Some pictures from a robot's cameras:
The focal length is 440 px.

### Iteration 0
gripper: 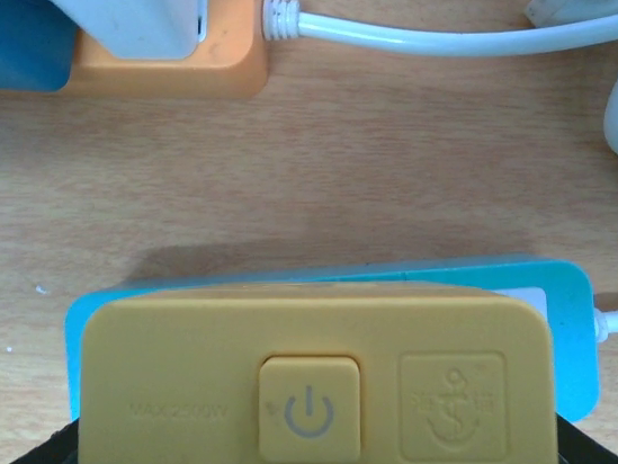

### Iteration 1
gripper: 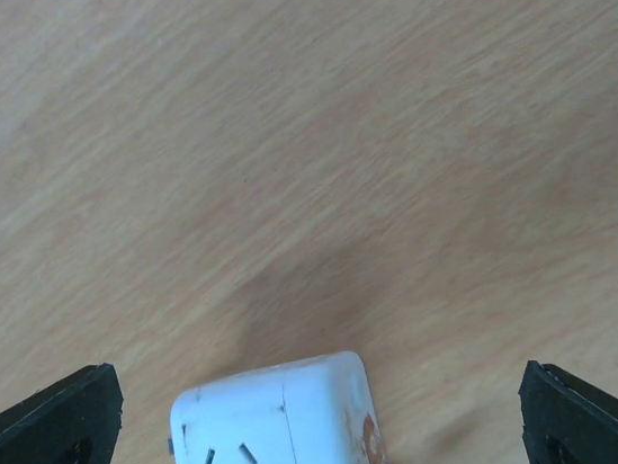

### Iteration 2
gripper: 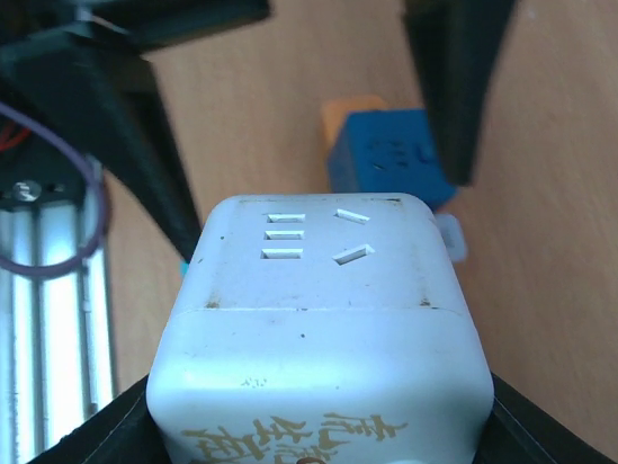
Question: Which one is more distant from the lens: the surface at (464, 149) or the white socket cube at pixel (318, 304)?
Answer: The surface at (464, 149) lies farther out.

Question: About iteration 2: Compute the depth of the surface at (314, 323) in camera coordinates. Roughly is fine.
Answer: I'd estimate 7 cm.

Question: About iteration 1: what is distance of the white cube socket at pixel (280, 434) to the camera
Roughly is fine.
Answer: Roughly 13 cm from the viewpoint.

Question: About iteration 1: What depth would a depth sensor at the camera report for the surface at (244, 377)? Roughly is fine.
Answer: The camera is 14 cm from the surface at (244, 377).

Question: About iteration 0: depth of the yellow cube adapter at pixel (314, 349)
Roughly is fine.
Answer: 5 cm.

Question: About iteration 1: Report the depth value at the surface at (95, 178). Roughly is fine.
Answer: Its depth is about 24 cm.

